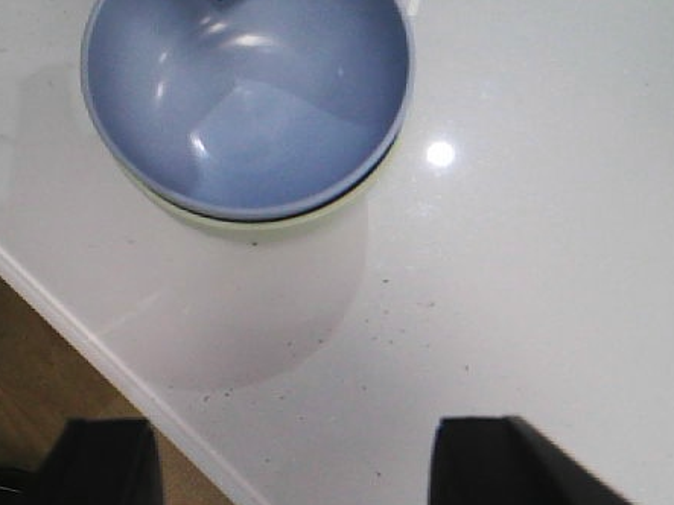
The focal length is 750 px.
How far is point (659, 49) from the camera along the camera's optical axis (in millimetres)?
421

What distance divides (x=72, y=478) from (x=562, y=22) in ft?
1.31

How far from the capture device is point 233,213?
11.40 inches

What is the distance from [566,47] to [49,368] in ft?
2.83

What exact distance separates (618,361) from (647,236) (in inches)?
2.60

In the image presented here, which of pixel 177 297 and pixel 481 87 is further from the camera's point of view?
pixel 481 87

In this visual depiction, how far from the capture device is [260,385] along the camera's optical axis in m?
0.33

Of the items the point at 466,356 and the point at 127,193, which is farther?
the point at 127,193

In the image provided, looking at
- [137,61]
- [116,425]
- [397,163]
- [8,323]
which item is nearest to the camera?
[116,425]

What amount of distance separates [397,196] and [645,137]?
0.430 ft

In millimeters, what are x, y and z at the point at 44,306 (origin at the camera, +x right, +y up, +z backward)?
(-137, -25, -342)

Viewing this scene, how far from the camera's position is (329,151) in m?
0.35

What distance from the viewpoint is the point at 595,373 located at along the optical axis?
0.34 m

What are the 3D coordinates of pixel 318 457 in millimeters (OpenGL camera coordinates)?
(-8, -88, -322)

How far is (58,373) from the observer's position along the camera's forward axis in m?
1.04

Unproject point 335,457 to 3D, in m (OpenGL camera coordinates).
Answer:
(-0.001, -0.088, -0.322)

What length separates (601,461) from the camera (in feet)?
1.08

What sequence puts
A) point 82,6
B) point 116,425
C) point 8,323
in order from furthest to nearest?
point 8,323
point 82,6
point 116,425

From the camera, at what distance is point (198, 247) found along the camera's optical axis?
0.36 metres

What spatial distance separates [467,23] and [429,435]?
227 millimetres

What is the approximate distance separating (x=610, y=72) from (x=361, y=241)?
0.17 meters

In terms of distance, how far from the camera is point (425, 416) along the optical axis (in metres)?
0.33

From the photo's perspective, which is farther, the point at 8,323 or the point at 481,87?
the point at 8,323
